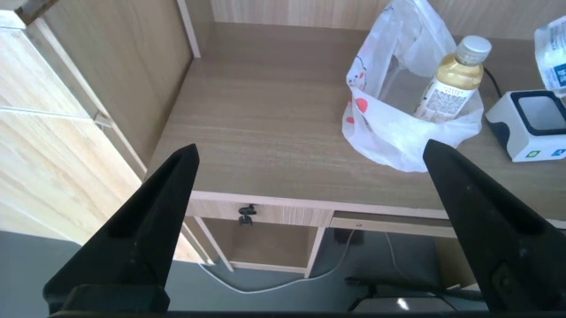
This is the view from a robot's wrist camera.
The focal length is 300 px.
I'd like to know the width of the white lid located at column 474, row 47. 38 mm
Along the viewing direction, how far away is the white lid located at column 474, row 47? 385 mm
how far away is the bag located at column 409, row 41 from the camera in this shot 592 mm
